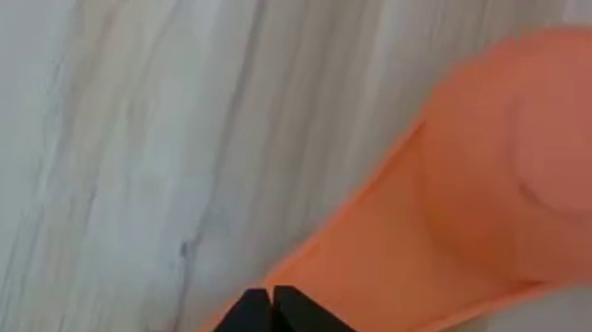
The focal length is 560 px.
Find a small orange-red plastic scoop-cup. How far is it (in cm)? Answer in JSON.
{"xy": [540, 185], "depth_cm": 11.8}
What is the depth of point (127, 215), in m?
0.158
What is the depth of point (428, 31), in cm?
14.7
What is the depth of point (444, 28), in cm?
14.6
